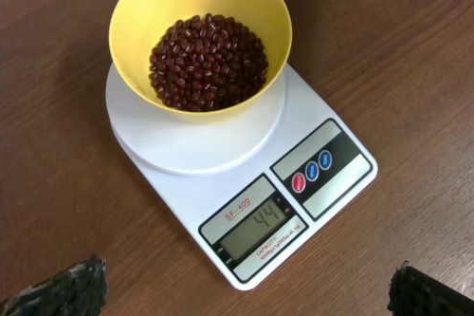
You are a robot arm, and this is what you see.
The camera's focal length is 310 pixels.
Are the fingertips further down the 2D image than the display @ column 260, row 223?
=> yes
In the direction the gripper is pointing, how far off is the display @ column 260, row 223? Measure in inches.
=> 5.0 in
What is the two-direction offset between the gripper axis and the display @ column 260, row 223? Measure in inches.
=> right 0.2 in / down 2.7 in
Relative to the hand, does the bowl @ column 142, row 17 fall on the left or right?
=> left
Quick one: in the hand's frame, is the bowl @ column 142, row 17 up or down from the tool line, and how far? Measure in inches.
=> up 2.9 in
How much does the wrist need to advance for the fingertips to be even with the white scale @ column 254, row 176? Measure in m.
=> 0.146 m
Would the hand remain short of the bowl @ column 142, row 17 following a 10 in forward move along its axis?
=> no
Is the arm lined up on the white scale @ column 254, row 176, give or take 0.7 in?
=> no
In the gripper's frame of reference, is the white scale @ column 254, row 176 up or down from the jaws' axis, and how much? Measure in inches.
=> down 1.5 in
